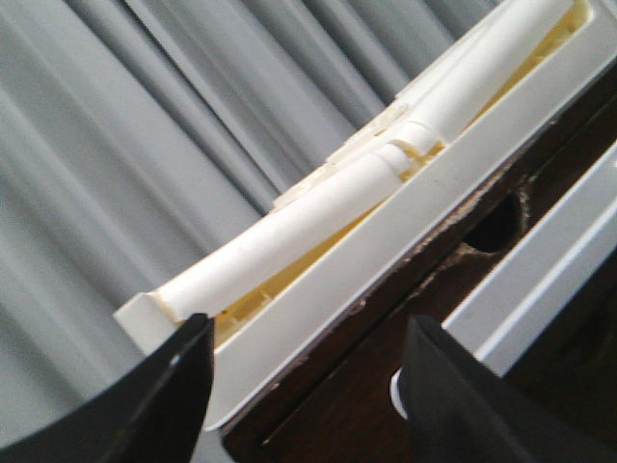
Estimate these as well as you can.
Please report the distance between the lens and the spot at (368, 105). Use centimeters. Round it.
85 cm
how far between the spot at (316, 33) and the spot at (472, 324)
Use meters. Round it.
0.70 m
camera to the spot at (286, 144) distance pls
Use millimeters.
833 mm
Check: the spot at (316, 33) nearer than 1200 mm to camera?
yes
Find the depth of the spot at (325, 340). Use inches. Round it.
9 in
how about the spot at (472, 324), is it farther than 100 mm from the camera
yes
